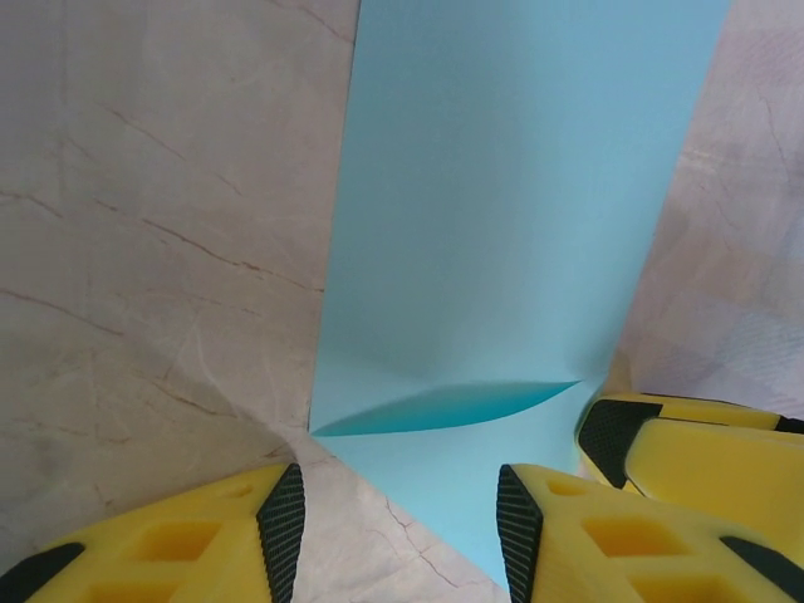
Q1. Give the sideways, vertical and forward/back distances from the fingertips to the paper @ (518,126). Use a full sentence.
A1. Reaching the paper @ (518,126) means the fingers travel 2.2 cm to the right, 6.2 cm up and 3.0 cm forward.

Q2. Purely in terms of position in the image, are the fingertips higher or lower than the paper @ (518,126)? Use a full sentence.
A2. The fingertips are lower in the image.

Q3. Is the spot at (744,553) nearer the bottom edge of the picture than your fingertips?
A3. Yes.

